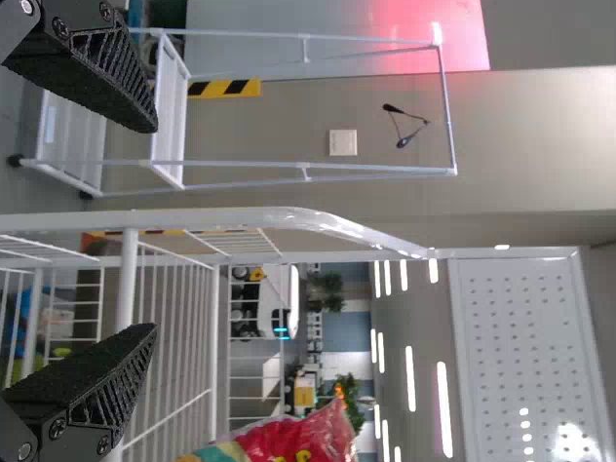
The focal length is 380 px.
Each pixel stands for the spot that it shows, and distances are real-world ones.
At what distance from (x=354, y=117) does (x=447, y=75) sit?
481 millimetres

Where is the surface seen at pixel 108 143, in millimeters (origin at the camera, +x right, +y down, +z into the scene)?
(-919, -403, 1754)

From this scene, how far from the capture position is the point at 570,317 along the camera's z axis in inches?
20.98

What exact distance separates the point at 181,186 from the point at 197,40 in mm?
840

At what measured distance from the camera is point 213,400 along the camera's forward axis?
0.534 metres

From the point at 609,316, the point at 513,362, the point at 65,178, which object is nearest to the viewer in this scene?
the point at 513,362

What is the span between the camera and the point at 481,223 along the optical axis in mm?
1706

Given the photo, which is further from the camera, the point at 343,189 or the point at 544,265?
the point at 343,189

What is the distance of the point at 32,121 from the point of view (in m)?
1.415

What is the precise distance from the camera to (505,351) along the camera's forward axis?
0.526 metres

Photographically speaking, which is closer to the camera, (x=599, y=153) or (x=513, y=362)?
(x=513, y=362)

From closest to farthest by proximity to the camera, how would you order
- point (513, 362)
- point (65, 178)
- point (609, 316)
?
1. point (513, 362)
2. point (65, 178)
3. point (609, 316)

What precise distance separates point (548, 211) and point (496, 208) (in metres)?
0.212

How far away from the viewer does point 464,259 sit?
554mm

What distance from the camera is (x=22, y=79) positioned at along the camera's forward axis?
4.541 feet

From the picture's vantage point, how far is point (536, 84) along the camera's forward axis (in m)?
1.696

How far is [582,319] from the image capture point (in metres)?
0.532

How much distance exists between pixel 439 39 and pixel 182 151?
51.19 inches

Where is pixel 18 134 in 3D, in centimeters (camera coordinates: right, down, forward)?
(-102.5, -34.3, 134.0)

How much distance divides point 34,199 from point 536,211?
76.96 inches

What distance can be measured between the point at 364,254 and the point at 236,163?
0.892m

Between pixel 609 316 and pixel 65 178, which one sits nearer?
pixel 65 178

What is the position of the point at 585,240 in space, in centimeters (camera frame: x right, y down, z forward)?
(154.3, 5.2, 210.6)
